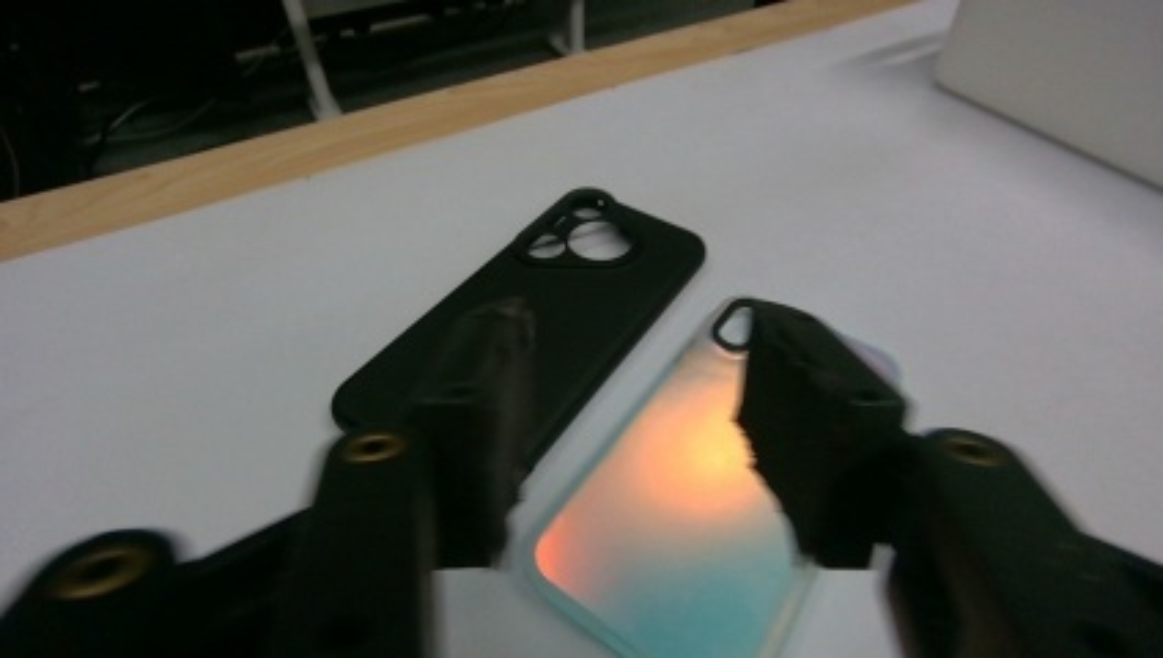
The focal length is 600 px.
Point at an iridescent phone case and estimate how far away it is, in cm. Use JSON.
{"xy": [659, 557], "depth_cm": 18.4}
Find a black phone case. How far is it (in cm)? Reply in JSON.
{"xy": [596, 300], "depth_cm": 24.7}
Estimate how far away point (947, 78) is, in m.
0.385
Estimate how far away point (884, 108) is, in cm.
37.9
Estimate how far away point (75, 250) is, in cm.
28.1
